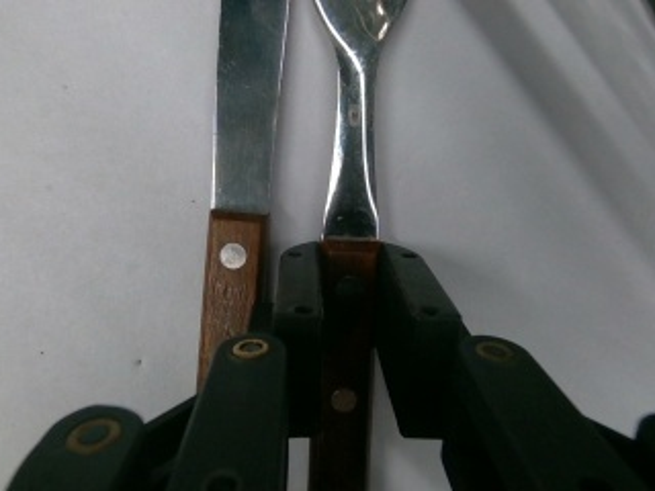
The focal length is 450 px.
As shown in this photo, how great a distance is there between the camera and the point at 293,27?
96 millimetres

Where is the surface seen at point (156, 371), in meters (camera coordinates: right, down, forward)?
(-0.043, 0.032, 0.109)

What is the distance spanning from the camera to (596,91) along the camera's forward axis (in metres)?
0.101

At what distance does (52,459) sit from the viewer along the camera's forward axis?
5.0 cm

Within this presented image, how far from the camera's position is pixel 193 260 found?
105mm

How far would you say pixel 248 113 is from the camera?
9.6cm

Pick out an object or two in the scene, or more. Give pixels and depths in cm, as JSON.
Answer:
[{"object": "fork", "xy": [351, 154], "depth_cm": 10.1}, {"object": "wooden-handled knife", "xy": [248, 113], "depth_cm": 9.6}]

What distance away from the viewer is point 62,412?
11.1cm

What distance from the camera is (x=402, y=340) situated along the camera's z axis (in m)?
0.073

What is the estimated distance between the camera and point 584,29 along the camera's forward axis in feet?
0.323

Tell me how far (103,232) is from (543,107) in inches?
4.13

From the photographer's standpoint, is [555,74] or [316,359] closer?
[316,359]

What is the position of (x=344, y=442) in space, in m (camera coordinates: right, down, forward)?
(0.003, 0.038, 0.086)

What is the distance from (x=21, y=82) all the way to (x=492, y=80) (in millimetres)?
105

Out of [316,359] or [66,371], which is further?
[66,371]

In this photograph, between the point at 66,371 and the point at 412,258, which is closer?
the point at 412,258

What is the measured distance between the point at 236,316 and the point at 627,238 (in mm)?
93

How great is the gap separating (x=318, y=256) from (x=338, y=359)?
20 millimetres
